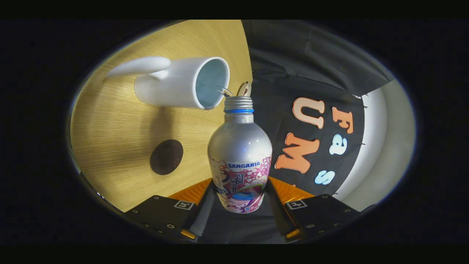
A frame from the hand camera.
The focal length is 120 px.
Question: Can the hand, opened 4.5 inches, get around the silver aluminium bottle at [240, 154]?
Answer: Yes

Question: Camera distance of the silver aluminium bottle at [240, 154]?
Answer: It's roughly 9.8 centimeters from the lens.

